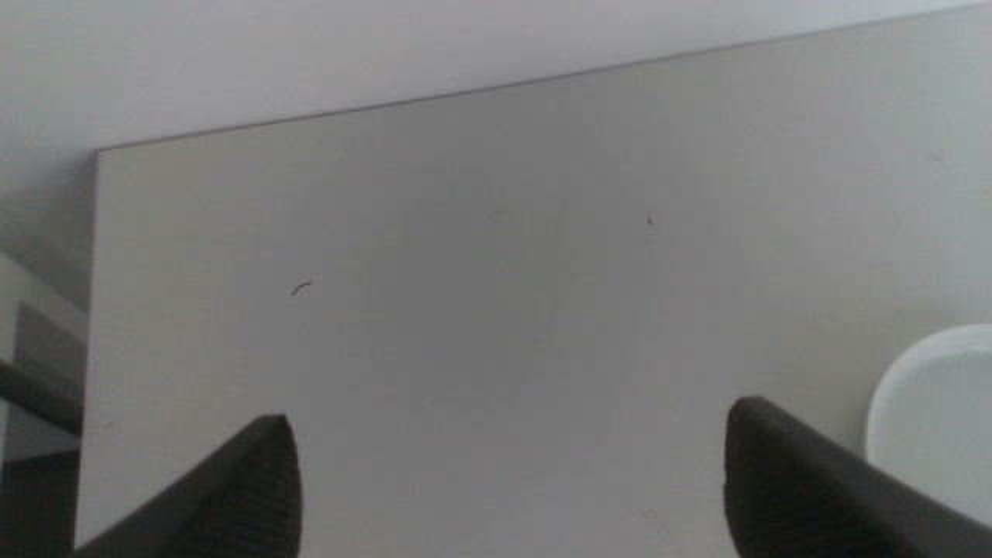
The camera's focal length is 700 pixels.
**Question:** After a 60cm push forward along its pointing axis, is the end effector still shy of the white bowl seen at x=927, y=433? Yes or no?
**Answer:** No.

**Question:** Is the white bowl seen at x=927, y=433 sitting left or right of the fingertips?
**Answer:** Right.

